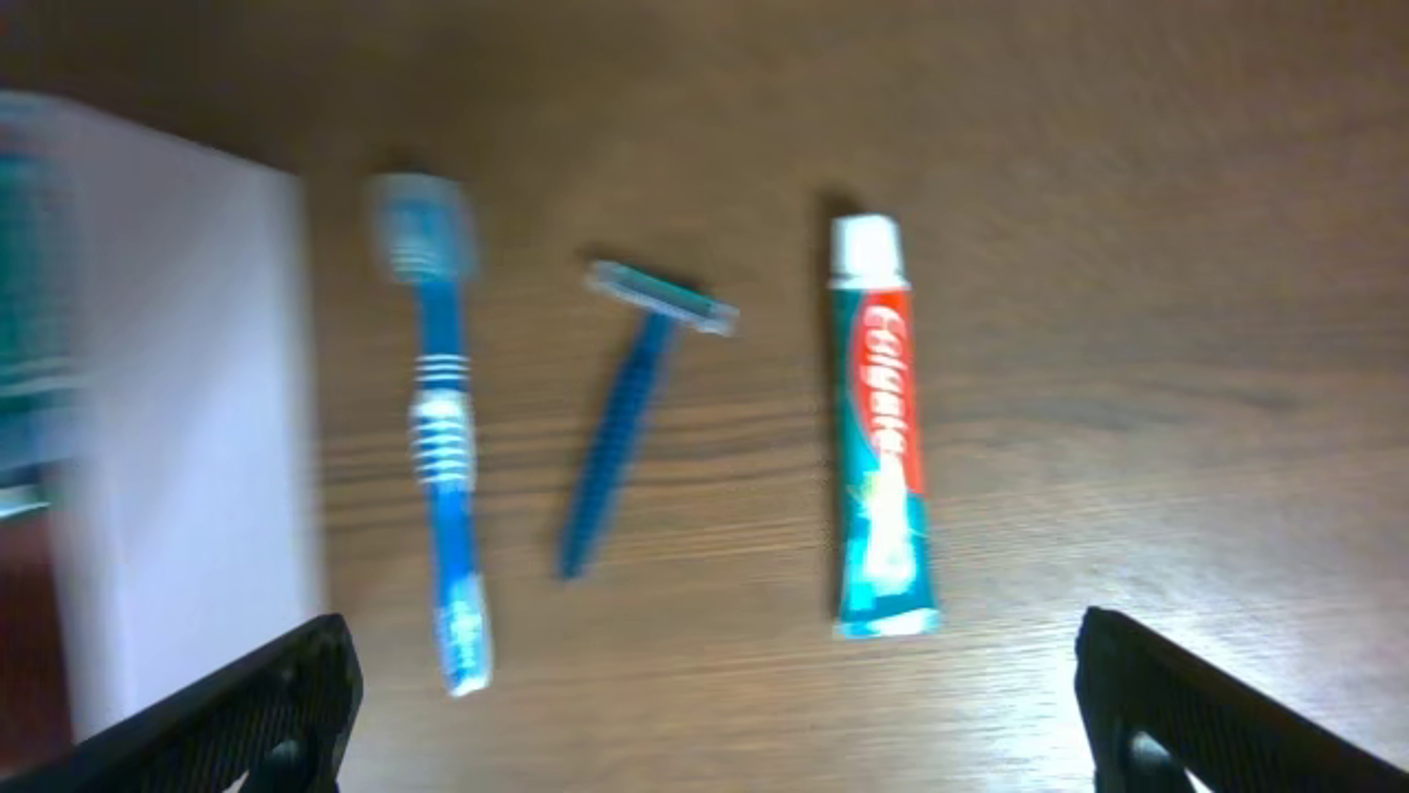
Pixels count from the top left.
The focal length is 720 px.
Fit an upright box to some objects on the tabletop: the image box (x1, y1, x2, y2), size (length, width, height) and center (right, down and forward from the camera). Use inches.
1. blue toothbrush: [376, 174, 493, 696], [7.6, 1.3, 0.7], [-3.8, 0.6, 10.3] in
2. toothpaste tube: [830, 214, 940, 639], [5.8, 1.3, 0.8], [2.3, 0.5, 9.8] in

